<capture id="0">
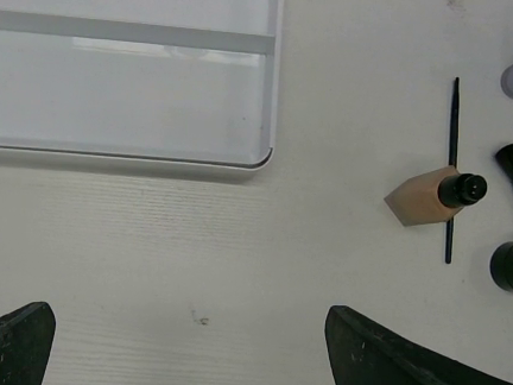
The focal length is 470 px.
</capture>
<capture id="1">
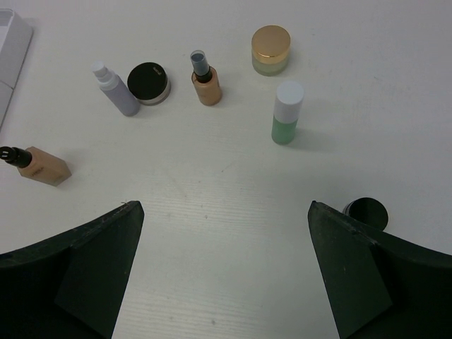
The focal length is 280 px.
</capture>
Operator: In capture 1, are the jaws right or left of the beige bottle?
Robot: right
